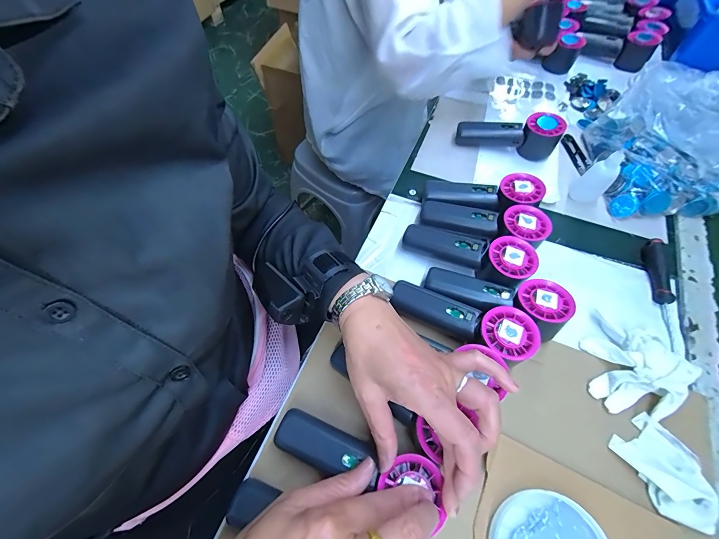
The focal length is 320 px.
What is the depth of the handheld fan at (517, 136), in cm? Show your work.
Edges: (454, 136), (562, 136)
Actual span ≈ 17.5 cm
Apparent span = 562 - 454 = 108 px
Distance from the camera = focal length × actual span / apparent span = 320 × 17.5 / 108 = 51.9 cm
